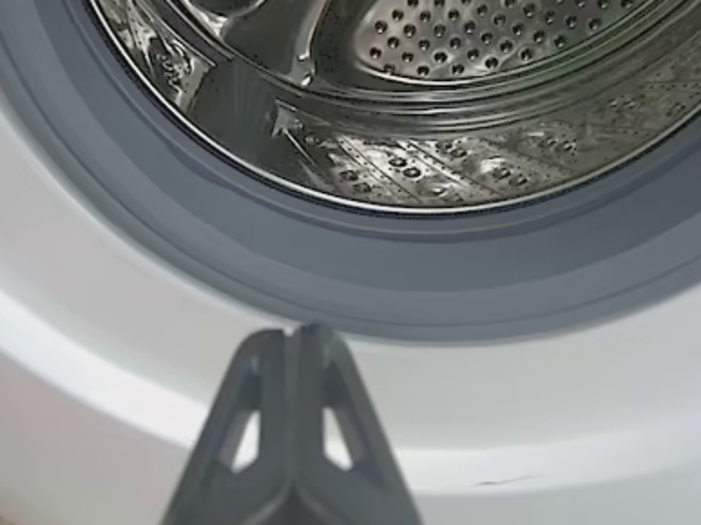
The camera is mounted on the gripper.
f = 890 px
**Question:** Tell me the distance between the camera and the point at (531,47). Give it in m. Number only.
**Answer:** 0.720

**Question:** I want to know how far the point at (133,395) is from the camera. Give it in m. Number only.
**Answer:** 0.412

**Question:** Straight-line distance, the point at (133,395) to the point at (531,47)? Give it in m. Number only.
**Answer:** 0.457

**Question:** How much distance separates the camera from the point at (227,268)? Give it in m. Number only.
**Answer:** 0.375

